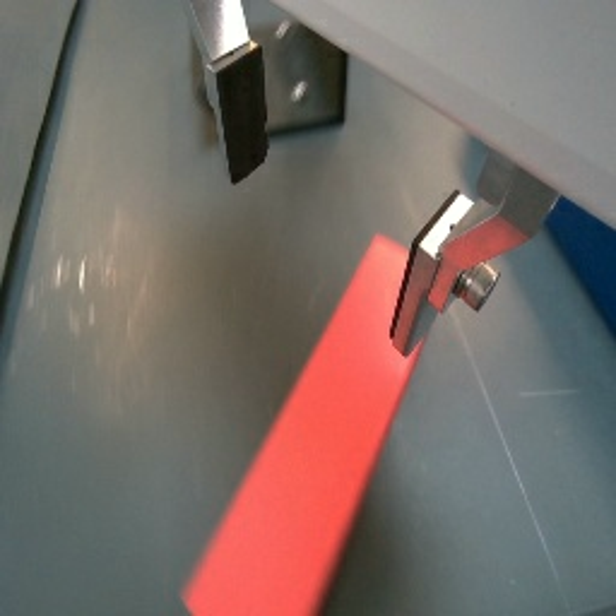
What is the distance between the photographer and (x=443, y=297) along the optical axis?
115 millimetres

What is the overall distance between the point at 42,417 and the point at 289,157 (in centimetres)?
19.1

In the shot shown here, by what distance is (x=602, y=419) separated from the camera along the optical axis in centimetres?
17.8

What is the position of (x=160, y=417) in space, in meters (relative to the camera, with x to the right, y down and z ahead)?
(-0.069, 0.041, 0.184)

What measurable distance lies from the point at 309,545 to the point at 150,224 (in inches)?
7.14

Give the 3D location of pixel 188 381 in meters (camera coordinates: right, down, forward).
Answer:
(-0.058, 0.028, 0.193)

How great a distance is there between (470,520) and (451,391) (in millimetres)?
46

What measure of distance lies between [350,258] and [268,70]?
0.518ft

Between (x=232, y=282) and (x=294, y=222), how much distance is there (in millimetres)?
51

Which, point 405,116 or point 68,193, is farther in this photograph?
point 405,116

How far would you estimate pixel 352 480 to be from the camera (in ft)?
0.472

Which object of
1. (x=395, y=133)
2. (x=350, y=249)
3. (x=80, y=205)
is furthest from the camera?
(x=395, y=133)

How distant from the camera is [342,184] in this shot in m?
0.256

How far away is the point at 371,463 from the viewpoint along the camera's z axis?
14.8 centimetres

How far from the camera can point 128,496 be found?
0.168 metres

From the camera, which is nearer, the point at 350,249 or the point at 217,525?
the point at 217,525

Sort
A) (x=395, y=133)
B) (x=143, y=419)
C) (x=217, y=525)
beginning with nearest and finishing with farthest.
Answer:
(x=217, y=525), (x=143, y=419), (x=395, y=133)

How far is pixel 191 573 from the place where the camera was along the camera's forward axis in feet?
0.504

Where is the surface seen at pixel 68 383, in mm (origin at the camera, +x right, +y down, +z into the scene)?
(-121, 30, 194)

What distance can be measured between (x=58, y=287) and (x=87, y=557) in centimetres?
12.2

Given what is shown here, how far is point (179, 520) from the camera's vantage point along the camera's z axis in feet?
0.534

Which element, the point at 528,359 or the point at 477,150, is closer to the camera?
the point at 528,359

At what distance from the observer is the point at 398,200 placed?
9.74 inches
